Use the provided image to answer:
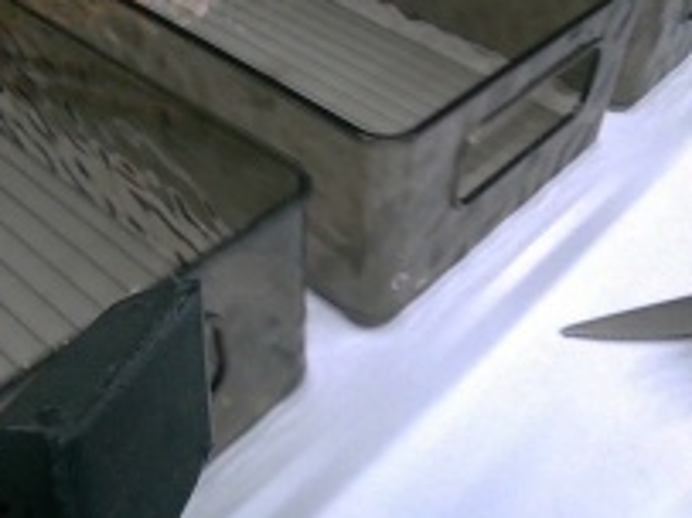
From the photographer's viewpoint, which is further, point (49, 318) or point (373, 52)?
point (373, 52)

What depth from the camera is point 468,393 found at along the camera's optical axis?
0.741ft

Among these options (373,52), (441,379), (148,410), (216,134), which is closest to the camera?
(148,410)

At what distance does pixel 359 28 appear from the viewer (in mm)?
369

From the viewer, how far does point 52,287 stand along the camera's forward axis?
251 mm

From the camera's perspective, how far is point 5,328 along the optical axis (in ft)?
0.79

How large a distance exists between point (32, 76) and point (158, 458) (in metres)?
0.20

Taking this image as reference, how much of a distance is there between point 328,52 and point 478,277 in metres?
0.15

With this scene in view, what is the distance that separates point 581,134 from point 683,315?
8.6 centimetres

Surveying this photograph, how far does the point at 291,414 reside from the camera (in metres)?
0.22

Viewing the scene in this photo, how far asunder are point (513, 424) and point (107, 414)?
0.546 feet

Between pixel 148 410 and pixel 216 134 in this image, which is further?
pixel 216 134

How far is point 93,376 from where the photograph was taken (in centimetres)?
7.7

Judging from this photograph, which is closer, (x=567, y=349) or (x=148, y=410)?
(x=148, y=410)

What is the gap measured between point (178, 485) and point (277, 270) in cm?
9.5

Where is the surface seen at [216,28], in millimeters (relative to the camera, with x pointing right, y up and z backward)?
(-62, 111, -367)

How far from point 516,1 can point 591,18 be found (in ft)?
0.30

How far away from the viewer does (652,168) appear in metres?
0.30

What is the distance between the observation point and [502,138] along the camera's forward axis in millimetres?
302

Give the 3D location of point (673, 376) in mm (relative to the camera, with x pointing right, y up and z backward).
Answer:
(106, -38, -230)

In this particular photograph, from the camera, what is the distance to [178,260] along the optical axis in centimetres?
25.5

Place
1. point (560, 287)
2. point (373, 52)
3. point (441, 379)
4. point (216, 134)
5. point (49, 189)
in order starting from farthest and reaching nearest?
point (373, 52) > point (49, 189) > point (560, 287) > point (441, 379) > point (216, 134)

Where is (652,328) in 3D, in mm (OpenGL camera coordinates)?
(103, -24, -241)
